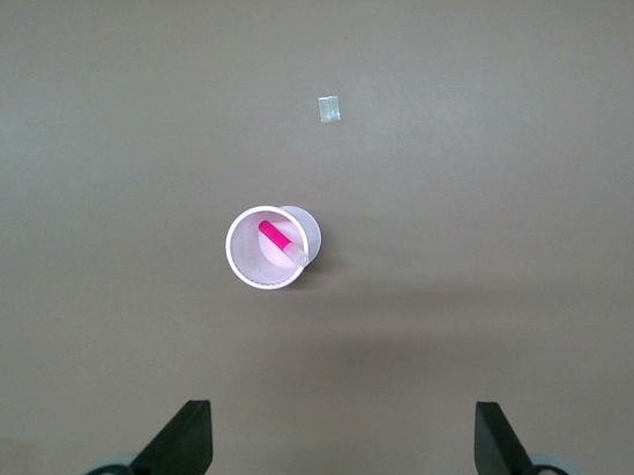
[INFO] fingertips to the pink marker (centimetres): 32.0
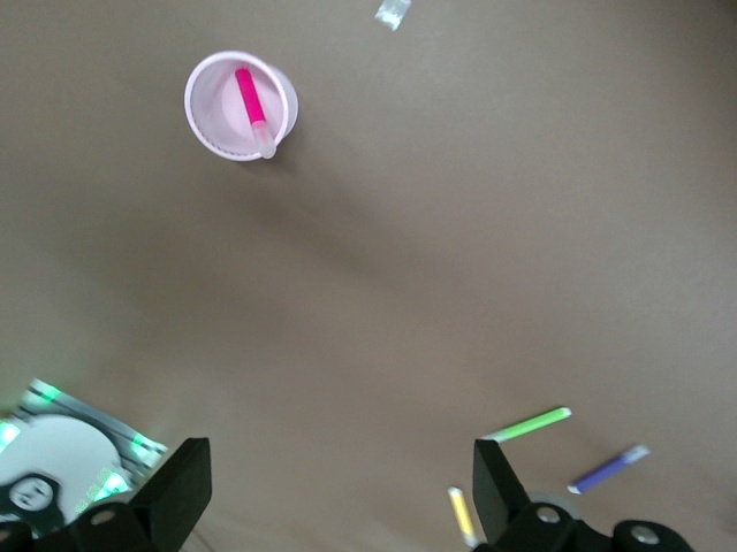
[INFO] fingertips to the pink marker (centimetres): 30.5
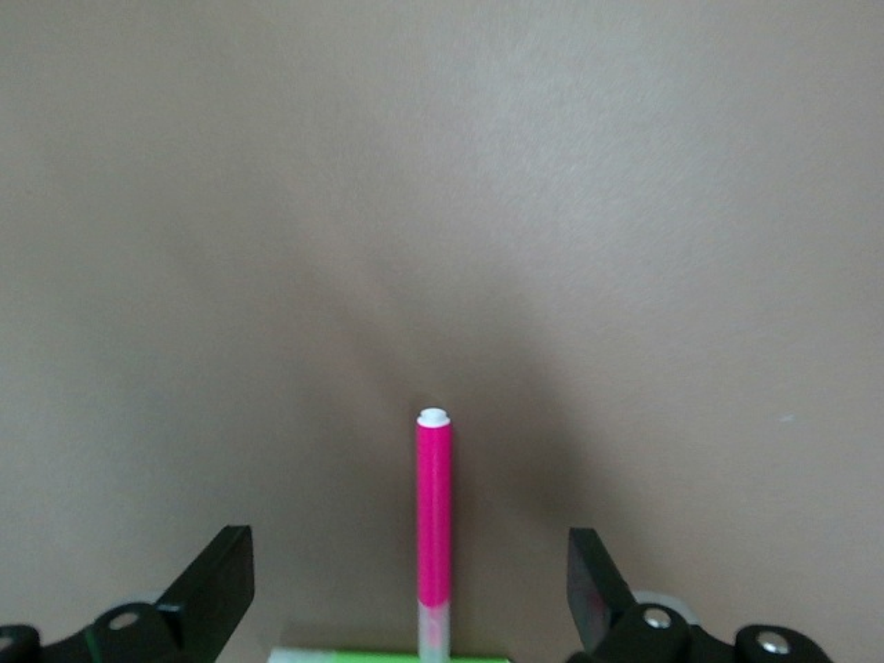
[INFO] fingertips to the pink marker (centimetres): 8.8
